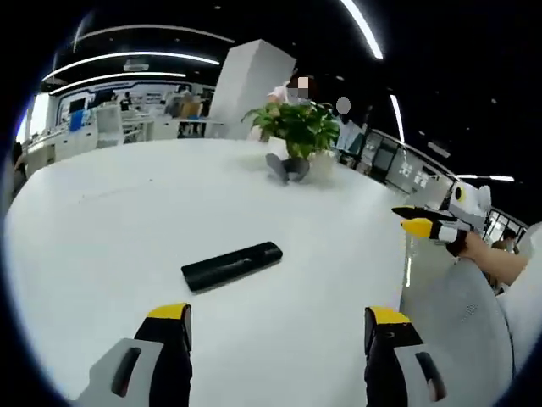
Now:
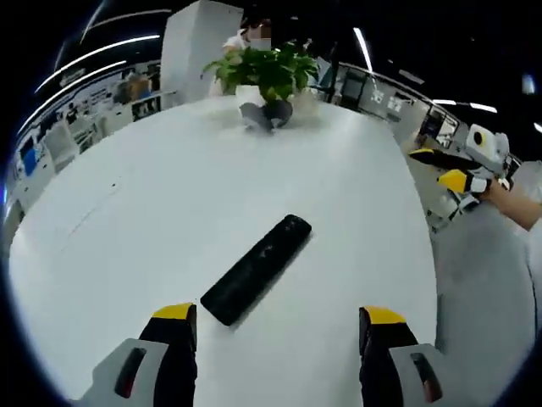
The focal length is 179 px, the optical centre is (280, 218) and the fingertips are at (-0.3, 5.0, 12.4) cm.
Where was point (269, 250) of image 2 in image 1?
[247, 261]
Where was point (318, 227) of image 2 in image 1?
[290, 258]
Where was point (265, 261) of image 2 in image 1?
[238, 267]
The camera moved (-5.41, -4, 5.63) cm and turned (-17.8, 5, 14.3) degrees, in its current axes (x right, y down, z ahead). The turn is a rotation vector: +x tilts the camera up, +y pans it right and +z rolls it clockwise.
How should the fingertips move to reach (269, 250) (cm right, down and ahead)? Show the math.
Match in image 1: (247, 261)
Lens distortion: small
Without the rotation = (247, 261) rotated by (17.8, -5, -14.3) degrees = (237, 214)
Disparity in y = 214 − 250 = -36 px
Pixels from centre = 214 − 218 = -4 px
Depth = (focal length × move down − pixels from centre × move ahead) / disparity = (179 × (-4) − (-4) × 5.63) / (-36) = (-716 − (-22.52)) / (-36) = -693.48 / (-36) = 19.3 cm
Right of the camera = (x − centre x) × depth / focal length = (269 − 280) × 19.3 / 179 = -1.2 cm
Down from the camera = (y − centre y) × depth / focal length = (250 − 218) × 19.3 / 179 = 3.5 cm
From the fingertips = (right, down, depth) − fingertips = (-1.2, 3.5, 19.3) − (-0.3, 5.0, 12.4) = (-0.9, -1.5, 6.9) cm
Would closing now pinch that exact spot? no
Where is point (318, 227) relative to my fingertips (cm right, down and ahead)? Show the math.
Match in image 1: (290, 258)
Lens distortion: small
Without the rotation = (290, 258) rotated by (17.8, -5, -14.3) degrees = (277, 201)
Disparity in x = 277 − 318 = -41 px
Pixels from centre = 277 − 280 = -3 px
Depth = (focal length × move right − pixels from centre × move ahead) / disparity = (179 × (-5.41) − (-3) × 5.63) / (-41) = (-968.39 − (-16.89)) / (-41) = -951.5 / (-41) = 23.2 cm
Right of the camera = (x − centre x) × depth / focal length = (318 − 280) × 23.2 / 179 = 4.9 cm
Down from the camera = (y − centre y) × depth / focal length = (227 − 218) × 23.2 / 179 = 1.2 cm
From the fingertips = (right, down, depth) − fingertips = (4.9, 1.2, 23.2) − (-0.3, 5.0, 12.4) = (5.2, -3.8, 10.8) cm
Would closing now pinch that exact spot? no
